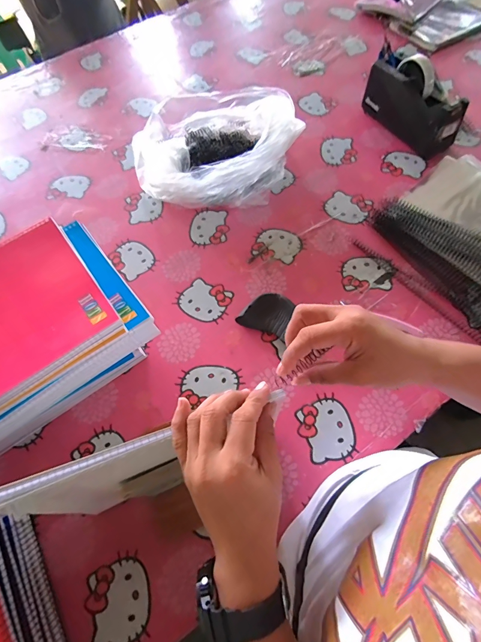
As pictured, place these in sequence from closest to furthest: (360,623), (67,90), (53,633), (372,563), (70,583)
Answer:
1. (360,623)
2. (372,563)
3. (53,633)
4. (70,583)
5. (67,90)

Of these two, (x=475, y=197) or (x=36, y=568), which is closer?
(x=36, y=568)

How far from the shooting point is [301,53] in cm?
86.6

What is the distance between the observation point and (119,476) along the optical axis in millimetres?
349

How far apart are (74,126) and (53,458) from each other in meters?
0.714

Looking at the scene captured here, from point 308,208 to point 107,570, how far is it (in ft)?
2.050

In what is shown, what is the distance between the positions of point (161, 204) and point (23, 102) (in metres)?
0.513

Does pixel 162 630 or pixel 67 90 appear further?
pixel 67 90

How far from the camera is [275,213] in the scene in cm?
63.4

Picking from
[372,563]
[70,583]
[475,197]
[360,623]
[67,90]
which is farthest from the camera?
[67,90]

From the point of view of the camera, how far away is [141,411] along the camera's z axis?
0.484 meters

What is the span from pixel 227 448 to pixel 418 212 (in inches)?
22.13

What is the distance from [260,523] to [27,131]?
936 mm

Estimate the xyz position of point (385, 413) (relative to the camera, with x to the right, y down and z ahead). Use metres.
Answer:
(0.202, 0.128, 0.470)

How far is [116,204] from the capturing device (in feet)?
2.164

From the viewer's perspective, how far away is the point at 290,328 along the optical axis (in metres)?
0.292

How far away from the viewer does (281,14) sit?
3.103ft

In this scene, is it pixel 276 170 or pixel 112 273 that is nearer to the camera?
pixel 112 273

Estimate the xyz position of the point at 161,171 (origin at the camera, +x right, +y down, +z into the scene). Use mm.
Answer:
(-141, -268, 607)

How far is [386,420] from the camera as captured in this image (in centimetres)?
46.6

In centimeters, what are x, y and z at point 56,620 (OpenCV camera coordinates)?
(-20.2, 32.9, 37.3)

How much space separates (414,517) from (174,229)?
55.4 cm

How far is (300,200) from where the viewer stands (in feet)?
2.114
